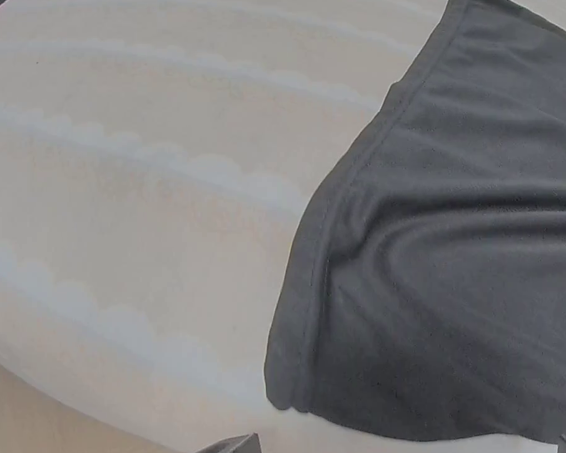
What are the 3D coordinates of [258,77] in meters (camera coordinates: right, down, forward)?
(-0.018, -0.087, 0.193)

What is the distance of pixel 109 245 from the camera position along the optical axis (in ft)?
0.47

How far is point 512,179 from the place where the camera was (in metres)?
0.14

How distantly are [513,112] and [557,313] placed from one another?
135mm

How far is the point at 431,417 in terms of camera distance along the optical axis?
3.57 inches

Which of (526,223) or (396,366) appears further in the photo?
(526,223)

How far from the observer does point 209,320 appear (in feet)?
0.40

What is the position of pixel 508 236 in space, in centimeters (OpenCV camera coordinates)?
(9.9, 0.2, 12.2)

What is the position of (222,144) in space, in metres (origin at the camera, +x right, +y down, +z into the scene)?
(-0.030, -0.040, 0.166)

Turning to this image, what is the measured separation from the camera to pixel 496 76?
0.619ft

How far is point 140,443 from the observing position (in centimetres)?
10.8

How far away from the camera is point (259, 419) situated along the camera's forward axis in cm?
10.3

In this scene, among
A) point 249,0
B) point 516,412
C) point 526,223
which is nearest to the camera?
point 516,412

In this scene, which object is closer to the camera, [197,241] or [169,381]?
[169,381]

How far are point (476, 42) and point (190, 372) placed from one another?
0.29m

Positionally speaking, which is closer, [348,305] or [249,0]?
[348,305]

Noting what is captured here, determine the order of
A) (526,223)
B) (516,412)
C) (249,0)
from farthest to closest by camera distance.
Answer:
(249,0)
(526,223)
(516,412)

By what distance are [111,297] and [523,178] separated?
200mm

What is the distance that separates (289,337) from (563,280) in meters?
0.12

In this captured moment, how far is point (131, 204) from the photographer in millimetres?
152

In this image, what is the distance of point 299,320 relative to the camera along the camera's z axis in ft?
0.39

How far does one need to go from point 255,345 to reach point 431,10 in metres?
0.30

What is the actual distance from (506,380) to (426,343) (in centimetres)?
3.5
